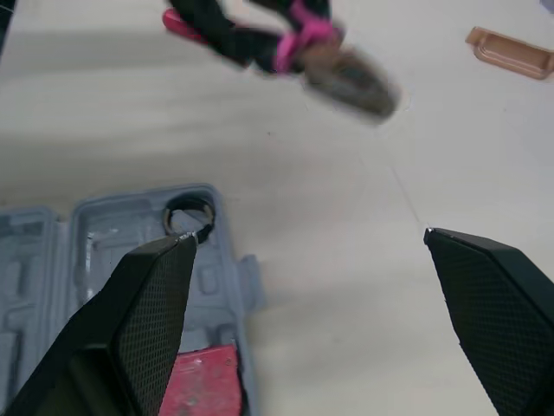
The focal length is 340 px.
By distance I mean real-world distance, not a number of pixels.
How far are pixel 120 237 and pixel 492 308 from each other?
0.874 feet

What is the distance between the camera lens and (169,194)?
0.29m

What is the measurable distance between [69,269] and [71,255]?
1.2 cm

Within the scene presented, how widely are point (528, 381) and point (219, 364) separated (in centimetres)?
20.2

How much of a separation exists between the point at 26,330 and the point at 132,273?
0.724 feet

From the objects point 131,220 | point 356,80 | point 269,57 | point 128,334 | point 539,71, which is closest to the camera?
point 128,334

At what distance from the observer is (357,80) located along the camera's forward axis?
5.48 inches

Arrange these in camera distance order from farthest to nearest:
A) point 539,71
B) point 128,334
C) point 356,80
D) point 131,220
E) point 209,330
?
point 539,71
point 131,220
point 209,330
point 356,80
point 128,334

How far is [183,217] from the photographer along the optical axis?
0.943ft

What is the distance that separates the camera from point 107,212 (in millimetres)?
284

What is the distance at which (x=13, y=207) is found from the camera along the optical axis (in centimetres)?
28.3

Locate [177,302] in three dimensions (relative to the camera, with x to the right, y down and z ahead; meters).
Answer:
(-0.025, 0.023, 0.085)

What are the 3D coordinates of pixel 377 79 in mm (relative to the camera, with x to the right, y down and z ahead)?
(40, -52, 140)

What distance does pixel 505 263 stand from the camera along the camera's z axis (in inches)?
2.76

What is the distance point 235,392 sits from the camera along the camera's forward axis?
222 millimetres

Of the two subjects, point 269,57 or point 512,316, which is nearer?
point 512,316

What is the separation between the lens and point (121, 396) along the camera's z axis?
0.06 m

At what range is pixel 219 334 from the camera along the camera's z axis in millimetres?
243

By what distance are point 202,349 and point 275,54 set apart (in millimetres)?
191

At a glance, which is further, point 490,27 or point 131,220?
point 490,27

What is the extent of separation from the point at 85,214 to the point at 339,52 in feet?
0.77

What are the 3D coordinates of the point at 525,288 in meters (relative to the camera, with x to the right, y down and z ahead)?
(0.046, 0.015, 0.064)

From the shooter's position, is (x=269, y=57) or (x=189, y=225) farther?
(x=189, y=225)
